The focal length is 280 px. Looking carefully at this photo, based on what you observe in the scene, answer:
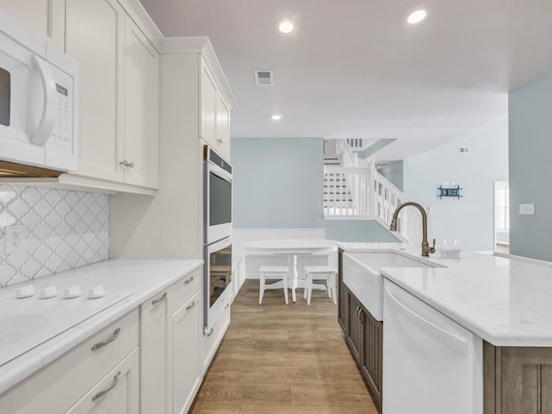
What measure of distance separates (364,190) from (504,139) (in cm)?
453

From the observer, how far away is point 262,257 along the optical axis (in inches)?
194

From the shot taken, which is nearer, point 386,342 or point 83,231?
point 386,342

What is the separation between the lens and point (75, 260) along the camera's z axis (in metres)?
1.61

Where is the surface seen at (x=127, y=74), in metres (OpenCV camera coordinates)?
(-0.81, -0.73, 1.52)

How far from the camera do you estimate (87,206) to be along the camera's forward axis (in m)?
1.70

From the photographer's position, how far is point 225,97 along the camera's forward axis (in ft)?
8.54

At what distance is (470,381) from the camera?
31.5 inches

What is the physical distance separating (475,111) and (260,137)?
10.8 ft

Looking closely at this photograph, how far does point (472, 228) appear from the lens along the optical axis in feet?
22.7

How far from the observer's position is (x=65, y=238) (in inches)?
60.8

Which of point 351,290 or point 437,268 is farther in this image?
point 351,290

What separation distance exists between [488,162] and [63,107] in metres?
8.65

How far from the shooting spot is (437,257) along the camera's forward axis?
1840mm

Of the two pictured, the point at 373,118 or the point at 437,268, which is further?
the point at 373,118

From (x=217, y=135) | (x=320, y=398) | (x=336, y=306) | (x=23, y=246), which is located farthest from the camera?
(x=336, y=306)

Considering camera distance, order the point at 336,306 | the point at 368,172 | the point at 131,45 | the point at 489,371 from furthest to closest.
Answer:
the point at 368,172
the point at 336,306
the point at 131,45
the point at 489,371

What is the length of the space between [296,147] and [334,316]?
3.08 meters

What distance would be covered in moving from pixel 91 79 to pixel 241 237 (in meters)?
4.02

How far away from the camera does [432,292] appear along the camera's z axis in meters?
1.03

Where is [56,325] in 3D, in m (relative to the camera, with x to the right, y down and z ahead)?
(-0.64, 0.35, 0.82)

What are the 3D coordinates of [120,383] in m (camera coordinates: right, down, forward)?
(-0.56, 0.64, 1.01)

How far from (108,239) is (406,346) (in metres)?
1.87
